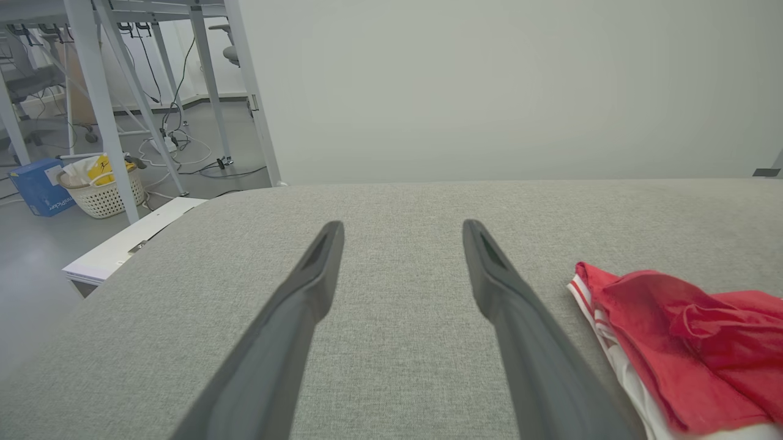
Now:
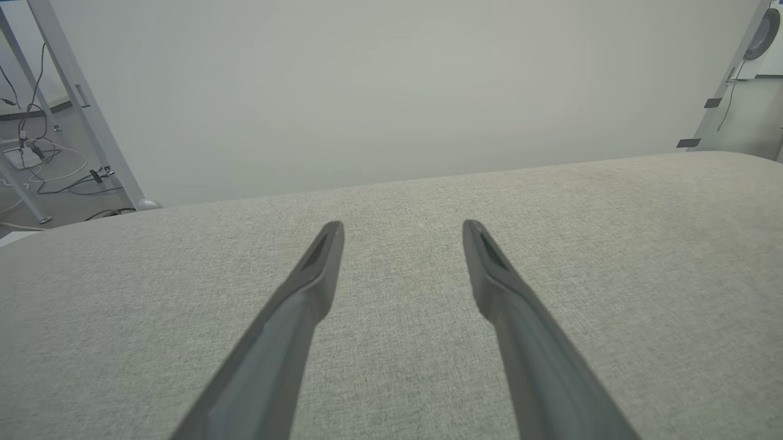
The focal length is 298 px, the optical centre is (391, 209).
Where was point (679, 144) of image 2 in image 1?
[755, 173]
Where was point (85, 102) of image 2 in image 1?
[256, 107]
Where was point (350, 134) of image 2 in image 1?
[442, 142]
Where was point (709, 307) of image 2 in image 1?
[712, 275]
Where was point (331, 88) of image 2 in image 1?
[432, 106]
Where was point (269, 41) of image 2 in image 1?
[392, 70]
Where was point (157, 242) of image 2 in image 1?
[327, 201]
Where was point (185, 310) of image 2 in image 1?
[360, 236]
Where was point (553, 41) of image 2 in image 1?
[629, 73]
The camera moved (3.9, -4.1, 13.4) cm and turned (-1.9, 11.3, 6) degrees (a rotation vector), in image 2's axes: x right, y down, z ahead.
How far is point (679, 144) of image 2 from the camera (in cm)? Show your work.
Match in image 1: (755, 173)
Lens distortion: too large to triangulate
Estimated depth: about 66.9 cm
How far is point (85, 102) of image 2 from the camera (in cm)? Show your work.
Match in image 1: (256, 107)
Lens distortion: too large to triangulate
Estimated depth: about 45.6 cm
